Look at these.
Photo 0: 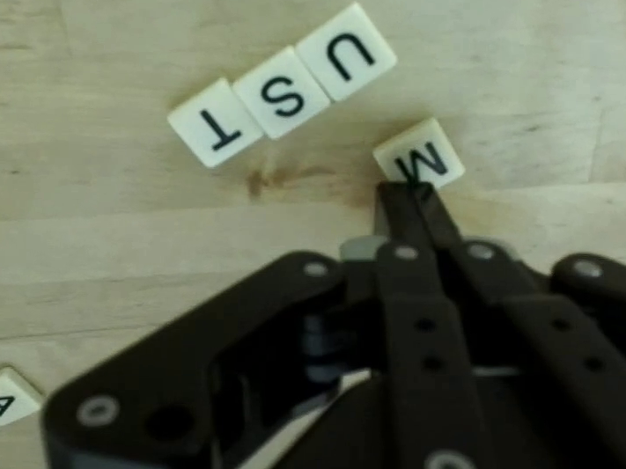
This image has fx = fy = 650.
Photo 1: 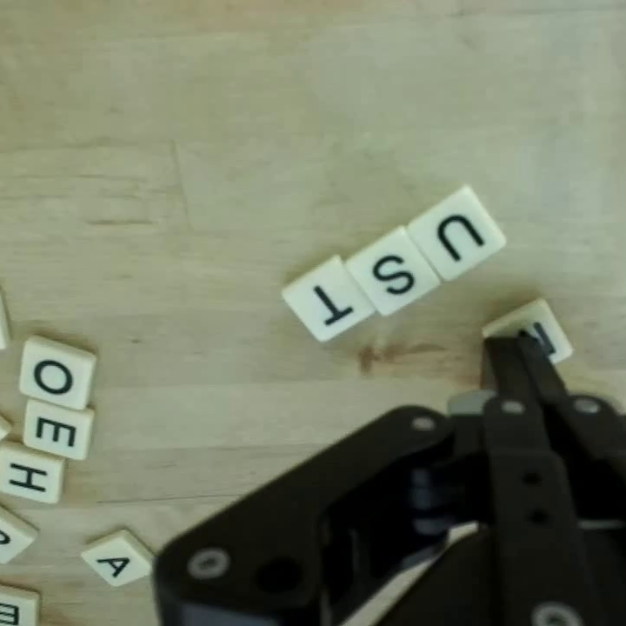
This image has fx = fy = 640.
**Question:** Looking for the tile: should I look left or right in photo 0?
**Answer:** left

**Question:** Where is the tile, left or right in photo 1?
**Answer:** right

